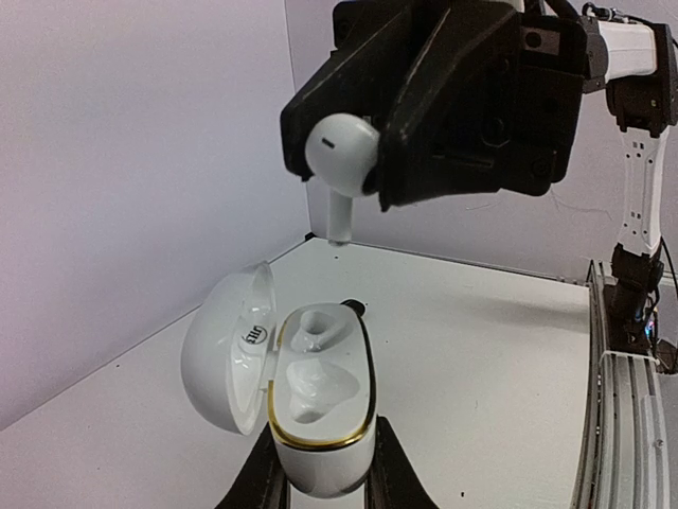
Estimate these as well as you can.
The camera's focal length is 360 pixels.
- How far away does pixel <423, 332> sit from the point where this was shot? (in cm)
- 56.8 cm
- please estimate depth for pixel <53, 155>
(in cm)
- 43.5 cm
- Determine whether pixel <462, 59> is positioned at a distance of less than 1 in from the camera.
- Nope
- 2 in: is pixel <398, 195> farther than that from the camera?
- Yep
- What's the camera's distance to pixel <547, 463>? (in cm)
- 30.4 cm
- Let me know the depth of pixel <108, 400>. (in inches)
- 18.2 in
